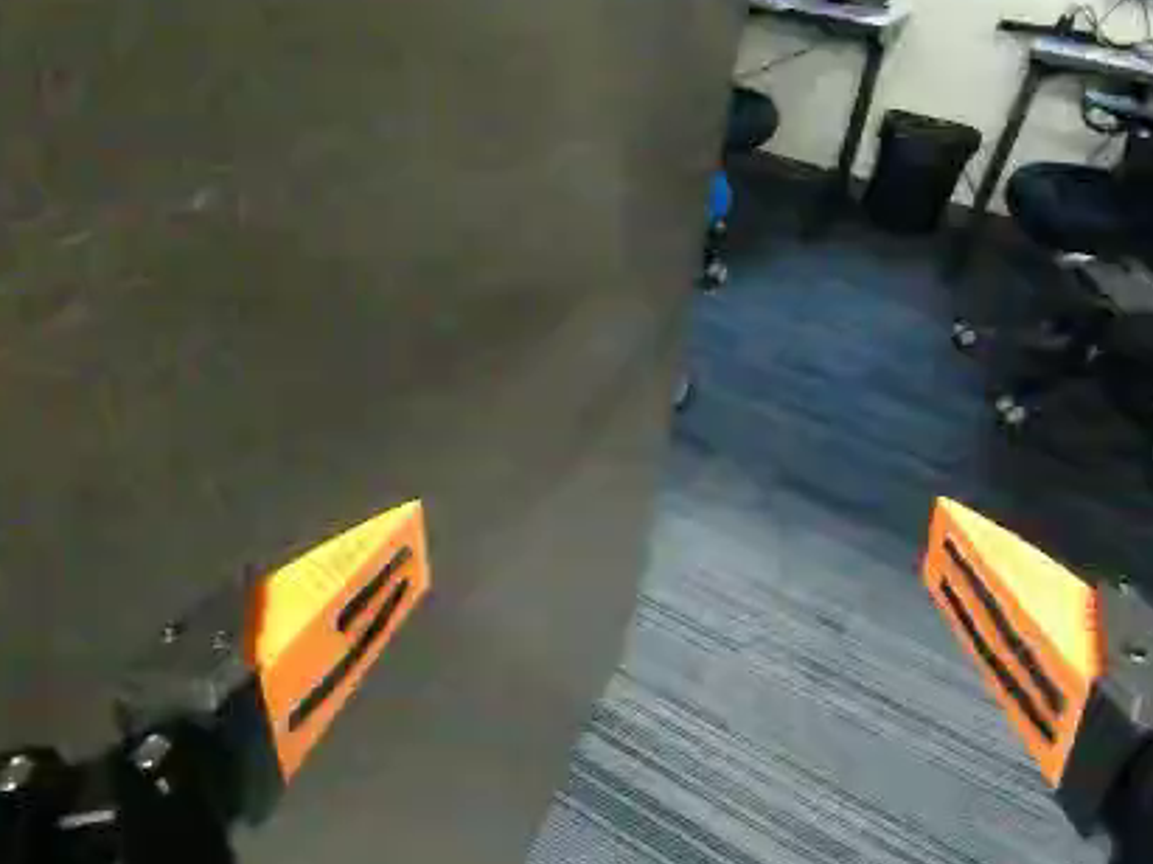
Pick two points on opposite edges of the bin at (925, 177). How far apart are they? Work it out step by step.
Actual size ~ 32.8 cm
Endpoints: (873, 165), (955, 184)
Apparent size = sqrt((955 - 873)**2 + (184 - 165)**2) = 84 px
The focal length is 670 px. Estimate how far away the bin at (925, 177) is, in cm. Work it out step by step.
Distance from the camera = focal length * actual size / apparent size = 670 * 32.8 / 84 = 261.6 cm
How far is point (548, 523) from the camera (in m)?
0.509
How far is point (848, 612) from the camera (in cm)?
119.3
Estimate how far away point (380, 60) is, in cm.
20.8
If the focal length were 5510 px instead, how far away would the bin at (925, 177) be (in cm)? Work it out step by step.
Distance from the camera = focal length * actual size / apparent size = 5510 * 32.8 / 84 = 2151.5 cm
